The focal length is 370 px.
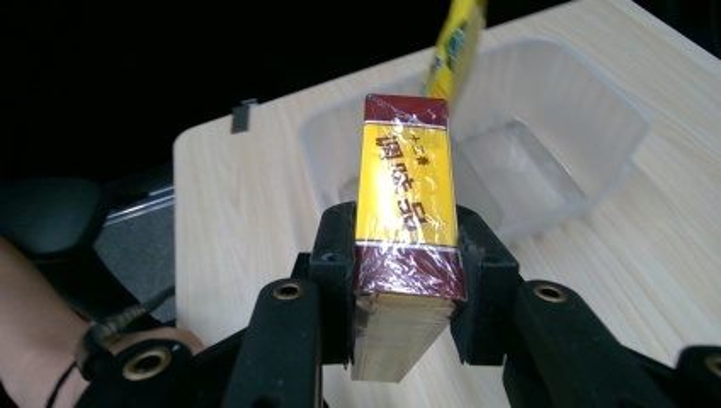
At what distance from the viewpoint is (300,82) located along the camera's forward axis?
102.0 cm

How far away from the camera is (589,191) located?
12.90 inches

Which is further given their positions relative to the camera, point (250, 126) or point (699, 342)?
point (250, 126)

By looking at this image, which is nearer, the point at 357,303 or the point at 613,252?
the point at 357,303

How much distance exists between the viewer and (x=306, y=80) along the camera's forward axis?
1023 mm

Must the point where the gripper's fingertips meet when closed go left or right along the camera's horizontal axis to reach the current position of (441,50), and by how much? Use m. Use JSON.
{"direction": "right", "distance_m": 0.042}

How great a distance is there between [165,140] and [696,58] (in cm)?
113.2

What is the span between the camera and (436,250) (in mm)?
81

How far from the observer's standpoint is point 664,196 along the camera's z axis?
12.55 inches

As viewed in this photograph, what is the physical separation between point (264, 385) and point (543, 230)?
31.8 centimetres

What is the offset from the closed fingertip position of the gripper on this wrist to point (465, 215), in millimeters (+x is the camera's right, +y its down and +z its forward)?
(18, -4, -17)

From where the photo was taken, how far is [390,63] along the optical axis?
18.67 inches

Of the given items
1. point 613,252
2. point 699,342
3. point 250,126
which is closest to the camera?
point 699,342

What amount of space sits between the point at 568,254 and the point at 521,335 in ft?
0.899

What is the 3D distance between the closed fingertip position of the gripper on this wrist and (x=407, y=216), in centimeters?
2.7

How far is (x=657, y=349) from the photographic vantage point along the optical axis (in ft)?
0.843

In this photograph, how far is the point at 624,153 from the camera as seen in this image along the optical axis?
28.0 cm

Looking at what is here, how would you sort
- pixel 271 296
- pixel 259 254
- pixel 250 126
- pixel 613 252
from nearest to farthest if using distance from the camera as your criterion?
pixel 271 296 < pixel 613 252 < pixel 259 254 < pixel 250 126

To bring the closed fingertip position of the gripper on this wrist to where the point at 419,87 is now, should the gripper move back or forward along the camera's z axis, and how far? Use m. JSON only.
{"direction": "forward", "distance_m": 0.207}

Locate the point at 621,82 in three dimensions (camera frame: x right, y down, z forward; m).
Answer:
(0.282, -0.131, 0.396)

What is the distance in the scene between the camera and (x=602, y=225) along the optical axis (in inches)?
12.30

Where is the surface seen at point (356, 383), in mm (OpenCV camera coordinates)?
(-3, 134, 275)

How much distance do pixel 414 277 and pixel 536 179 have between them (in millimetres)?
314

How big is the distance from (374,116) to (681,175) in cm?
36.1

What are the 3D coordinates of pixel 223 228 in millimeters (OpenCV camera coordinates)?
(-138, 25, 373)

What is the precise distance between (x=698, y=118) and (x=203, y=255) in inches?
19.63
